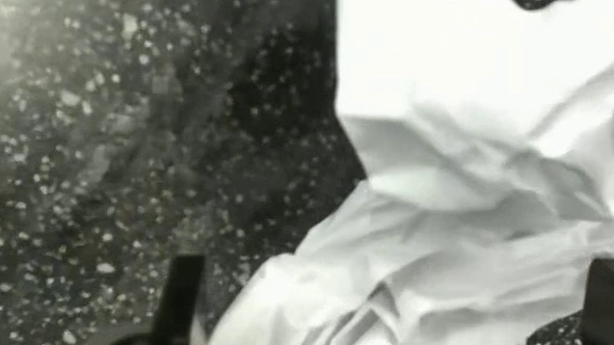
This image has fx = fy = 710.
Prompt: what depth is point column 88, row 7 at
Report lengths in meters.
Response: 0.147 meters.

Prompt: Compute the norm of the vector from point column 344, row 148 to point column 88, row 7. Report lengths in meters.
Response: 0.066 meters.

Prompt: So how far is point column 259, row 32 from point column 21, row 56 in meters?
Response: 0.052 meters.

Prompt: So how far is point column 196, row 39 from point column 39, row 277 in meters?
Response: 0.078 meters.

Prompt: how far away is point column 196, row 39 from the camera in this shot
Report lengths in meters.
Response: 0.153 meters.

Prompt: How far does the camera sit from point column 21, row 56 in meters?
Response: 0.151 meters.

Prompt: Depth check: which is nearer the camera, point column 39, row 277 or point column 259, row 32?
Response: Point column 259, row 32.

